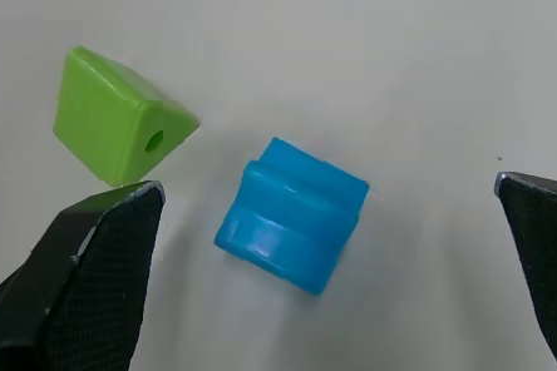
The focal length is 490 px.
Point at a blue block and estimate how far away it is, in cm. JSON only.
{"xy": [290, 222], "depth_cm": 11.8}
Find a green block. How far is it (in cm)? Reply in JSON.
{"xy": [117, 123], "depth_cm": 12.7}
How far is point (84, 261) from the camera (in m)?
0.065
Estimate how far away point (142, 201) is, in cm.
9.0
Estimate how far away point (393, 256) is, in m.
0.135
